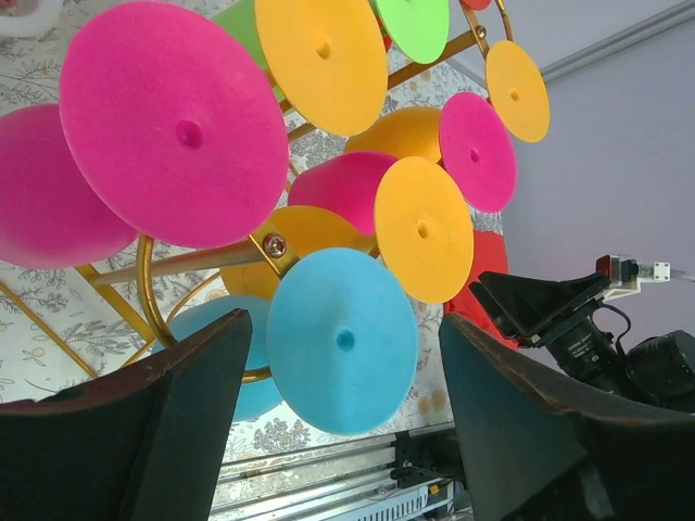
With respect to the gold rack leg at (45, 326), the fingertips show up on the right side of the frame.
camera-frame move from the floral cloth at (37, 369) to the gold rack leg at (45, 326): 0 centimeters right, 4 centimeters up and 0 centimeters forward
